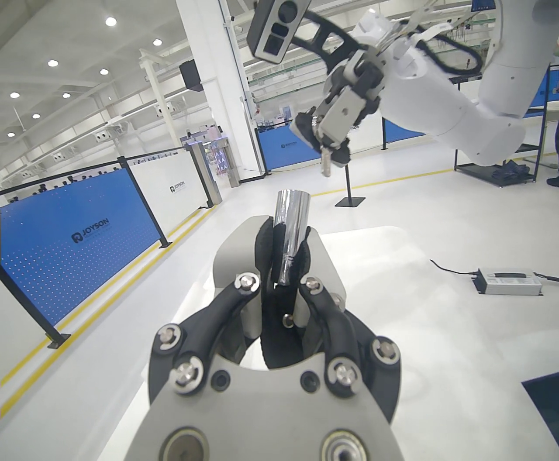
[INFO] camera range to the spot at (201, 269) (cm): 200
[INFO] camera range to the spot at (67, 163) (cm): 540
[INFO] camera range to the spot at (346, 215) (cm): 227
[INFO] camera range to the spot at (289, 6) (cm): 17
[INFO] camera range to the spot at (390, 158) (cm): 391
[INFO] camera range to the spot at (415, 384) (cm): 27
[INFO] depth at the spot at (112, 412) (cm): 93
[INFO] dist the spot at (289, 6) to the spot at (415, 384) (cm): 46
